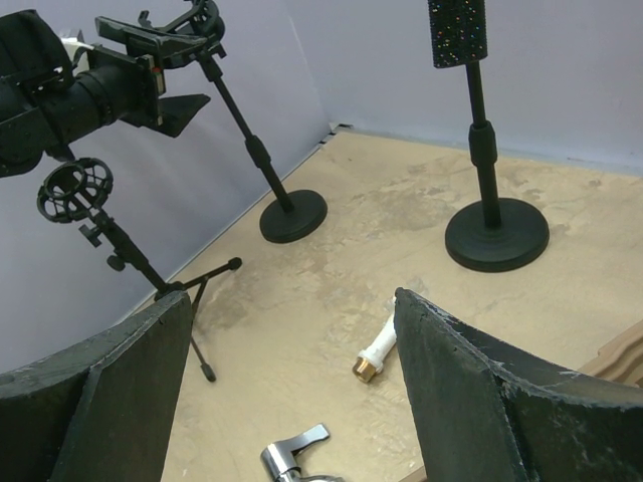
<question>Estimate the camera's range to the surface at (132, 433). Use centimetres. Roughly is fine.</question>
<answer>9</answer>
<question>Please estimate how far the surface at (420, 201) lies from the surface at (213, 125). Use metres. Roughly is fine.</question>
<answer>0.37</answer>
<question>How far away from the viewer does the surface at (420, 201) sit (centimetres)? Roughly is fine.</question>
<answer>61</answer>
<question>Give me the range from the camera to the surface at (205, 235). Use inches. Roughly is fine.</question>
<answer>31</answer>
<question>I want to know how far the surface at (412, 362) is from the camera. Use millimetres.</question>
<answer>129</answer>
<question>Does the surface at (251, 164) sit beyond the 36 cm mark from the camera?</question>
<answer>yep</answer>
